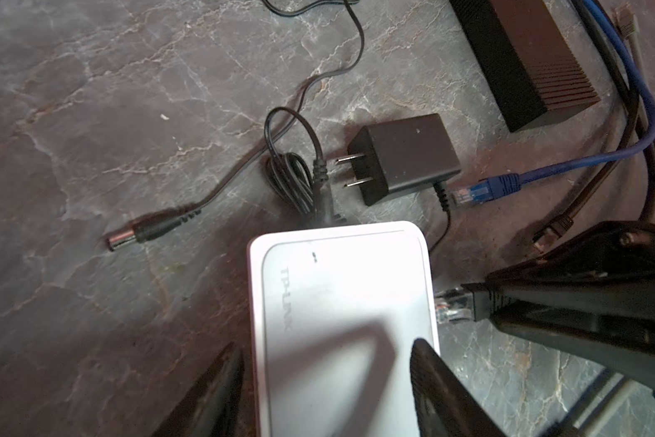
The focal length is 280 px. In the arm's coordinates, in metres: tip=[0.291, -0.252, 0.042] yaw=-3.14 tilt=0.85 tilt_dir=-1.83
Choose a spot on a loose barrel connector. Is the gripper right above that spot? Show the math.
Loose barrel connector: at (138, 234)
Spot straight below the gripper: (322, 357)
Error right in the image: about -0.071 m
Error up in the image: about 0.042 m
Image right, in the arm's axes = (cos(yaw), sin(yaw)) = (cos(-3.14), sin(-3.14)) = (-1.000, -0.002)
Image up, in the arm's axes = (-sin(yaw), cos(yaw)) = (0.002, -1.000)
Move = error right * image right + error up * image up = -0.071 * (-1.000, -0.002) + 0.042 * (0.002, -1.000) = (0.071, -0.042) m
New position = tip + move = (0.291, -0.252) + (0.071, -0.042) = (0.362, -0.294) m
Distance to move = sqrt(0.071^2 + (-0.042)^2) = 0.082 m
Lined up (within 0.02 m)? 0.082 >= 0.02, so no
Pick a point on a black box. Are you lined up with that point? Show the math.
Black box: at (513, 35)
Spot straight below the gripper: (322, 357)
Error right in the image: about 0.142 m
Error up in the image: about 0.184 m
Image right, in the arm's axes = (cos(yaw), sin(yaw)) = (cos(-3.14), sin(-3.14)) = (-1.000, -0.002)
Image up, in the arm's axes = (-sin(yaw), cos(yaw)) = (0.002, -1.000)
Move = error right * image right + error up * image up = 0.142 * (-1.000, -0.002) + 0.184 * (0.002, -1.000) = (-0.142, -0.184) m
New position = tip + move = (0.291, -0.252) + (-0.142, -0.184) = (0.149, -0.436) m
Distance to move = sqrt((-0.142)^2 + (-0.184)^2) = 0.232 m
Lined up (within 0.02 m)? 0.232 >= 0.02, so no
